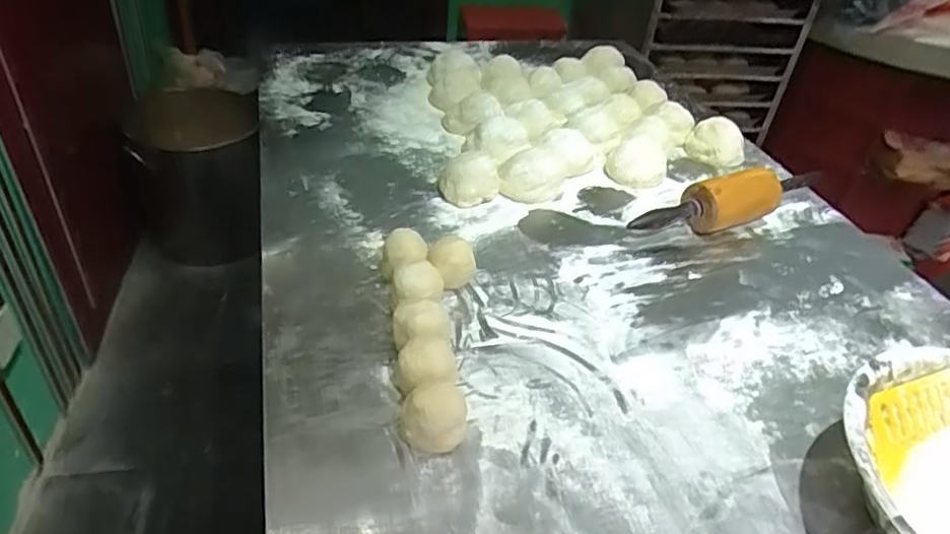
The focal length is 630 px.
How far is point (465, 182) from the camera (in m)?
0.83
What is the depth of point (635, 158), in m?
0.92
